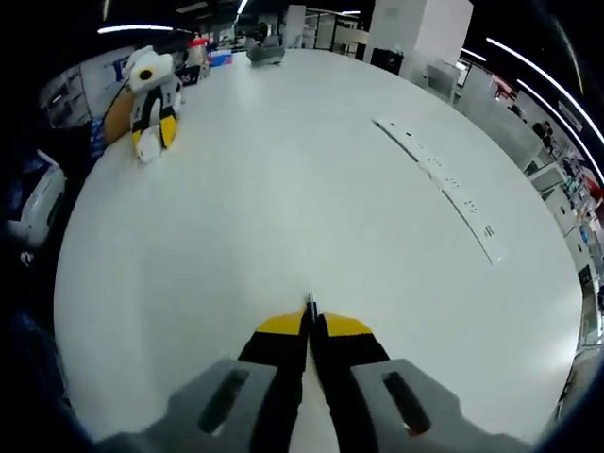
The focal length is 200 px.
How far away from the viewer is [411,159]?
0.249 m

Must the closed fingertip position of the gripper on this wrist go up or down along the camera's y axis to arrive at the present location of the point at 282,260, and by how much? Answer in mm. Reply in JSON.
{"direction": "up", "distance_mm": 31}

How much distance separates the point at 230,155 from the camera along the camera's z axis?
213mm

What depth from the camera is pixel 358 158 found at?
229 mm

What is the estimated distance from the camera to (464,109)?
618mm

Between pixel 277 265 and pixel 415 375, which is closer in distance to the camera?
pixel 415 375

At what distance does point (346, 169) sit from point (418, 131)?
22.6 centimetres

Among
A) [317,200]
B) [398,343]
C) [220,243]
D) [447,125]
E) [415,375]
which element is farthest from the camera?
[447,125]

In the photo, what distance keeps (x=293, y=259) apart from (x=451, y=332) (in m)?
0.149

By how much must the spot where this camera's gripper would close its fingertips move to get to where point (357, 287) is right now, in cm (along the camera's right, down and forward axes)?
(2.1, -1.1, 1.2)

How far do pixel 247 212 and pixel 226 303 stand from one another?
0.080m

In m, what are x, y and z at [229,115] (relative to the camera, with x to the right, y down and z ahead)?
(-0.141, -0.191, 0.279)

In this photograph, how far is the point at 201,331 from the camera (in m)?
0.108

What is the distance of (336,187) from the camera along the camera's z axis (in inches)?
7.69

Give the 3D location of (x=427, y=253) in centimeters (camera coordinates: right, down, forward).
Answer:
(10.7, 2.4, 16.2)

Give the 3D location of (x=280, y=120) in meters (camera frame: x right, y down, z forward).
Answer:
(-0.049, -0.165, 0.271)

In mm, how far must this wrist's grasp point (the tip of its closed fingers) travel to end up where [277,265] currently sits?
49

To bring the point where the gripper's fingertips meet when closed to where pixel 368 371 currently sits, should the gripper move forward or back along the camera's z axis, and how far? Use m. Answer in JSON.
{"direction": "back", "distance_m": 0.073}

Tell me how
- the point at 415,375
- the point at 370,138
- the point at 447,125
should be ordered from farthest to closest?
1. the point at 447,125
2. the point at 370,138
3. the point at 415,375

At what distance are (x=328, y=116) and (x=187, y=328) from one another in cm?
33.8

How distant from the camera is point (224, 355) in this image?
102 millimetres

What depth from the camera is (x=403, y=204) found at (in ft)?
0.634

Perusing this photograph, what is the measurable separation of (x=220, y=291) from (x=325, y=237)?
0.092 metres

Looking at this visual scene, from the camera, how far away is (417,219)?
0.183 m

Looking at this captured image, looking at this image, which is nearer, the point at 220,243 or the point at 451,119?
the point at 220,243

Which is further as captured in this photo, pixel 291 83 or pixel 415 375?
pixel 291 83
